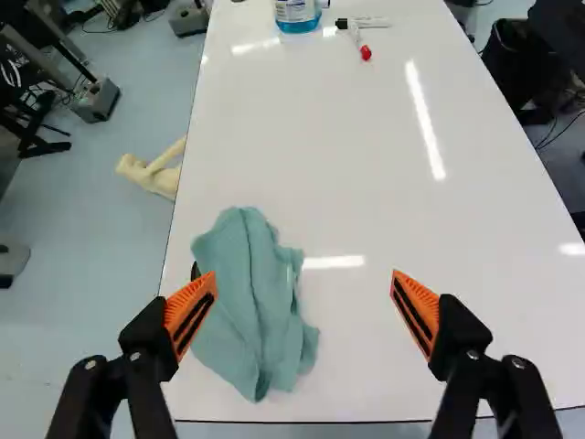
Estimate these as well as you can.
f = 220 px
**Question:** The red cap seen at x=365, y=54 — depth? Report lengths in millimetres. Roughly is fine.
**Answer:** 445 mm

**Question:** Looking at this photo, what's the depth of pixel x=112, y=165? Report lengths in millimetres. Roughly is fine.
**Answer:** 1567 mm

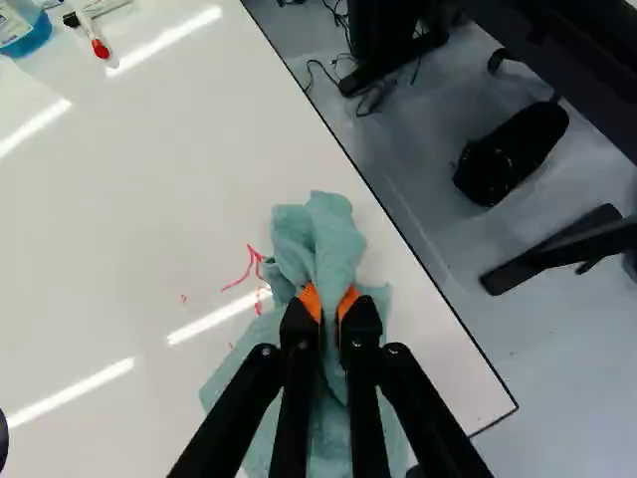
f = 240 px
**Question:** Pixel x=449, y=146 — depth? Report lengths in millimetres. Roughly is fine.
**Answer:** 1071 mm

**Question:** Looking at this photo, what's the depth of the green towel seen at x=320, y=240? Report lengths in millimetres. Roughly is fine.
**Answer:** 173 mm

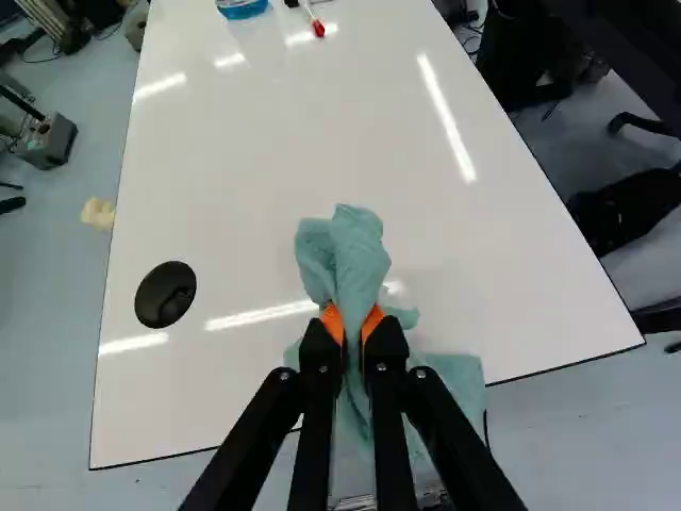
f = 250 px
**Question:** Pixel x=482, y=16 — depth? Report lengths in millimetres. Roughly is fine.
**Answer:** 1562 mm

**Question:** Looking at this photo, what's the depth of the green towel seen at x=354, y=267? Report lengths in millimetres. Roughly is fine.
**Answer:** 152 mm

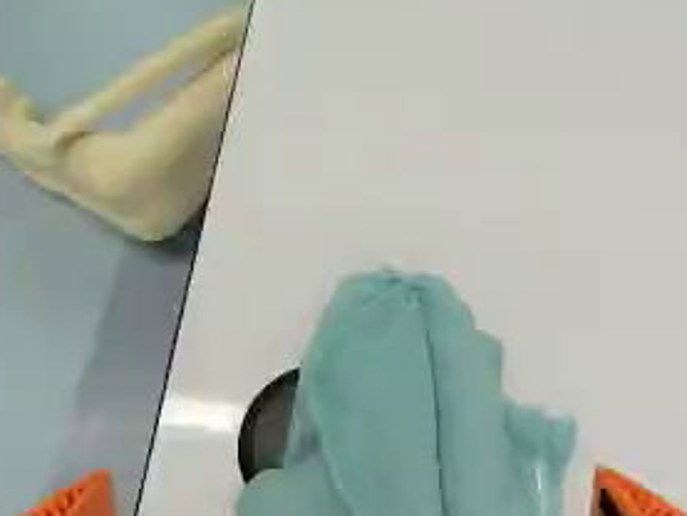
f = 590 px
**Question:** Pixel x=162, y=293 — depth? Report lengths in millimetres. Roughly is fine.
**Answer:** 1280 mm

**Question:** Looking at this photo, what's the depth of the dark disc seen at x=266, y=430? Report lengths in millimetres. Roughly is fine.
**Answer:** 305 mm

